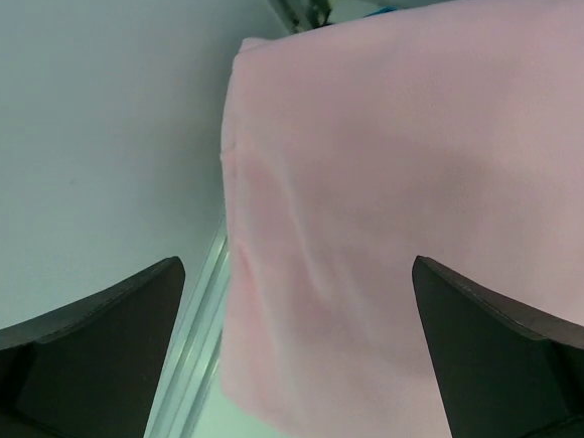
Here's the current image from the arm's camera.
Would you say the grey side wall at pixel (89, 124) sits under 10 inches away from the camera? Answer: yes
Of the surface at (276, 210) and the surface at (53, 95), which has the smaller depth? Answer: Of the surface at (276, 210) and the surface at (53, 95), the camera is closer to the surface at (53, 95).
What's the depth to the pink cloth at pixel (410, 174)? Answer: In camera coordinates, the pink cloth at pixel (410, 174) has a depth of 7.1 inches.
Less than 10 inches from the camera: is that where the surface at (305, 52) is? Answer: yes
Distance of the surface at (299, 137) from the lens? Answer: The camera sees the surface at (299, 137) at a depth of 7.8 inches.
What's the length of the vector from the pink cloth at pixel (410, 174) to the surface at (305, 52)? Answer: Between the pink cloth at pixel (410, 174) and the surface at (305, 52), the distance is 3.1 inches.
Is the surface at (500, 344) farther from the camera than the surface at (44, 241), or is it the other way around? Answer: Of the surface at (500, 344) and the surface at (44, 241), the more distant from the viewpoint is the surface at (44, 241).
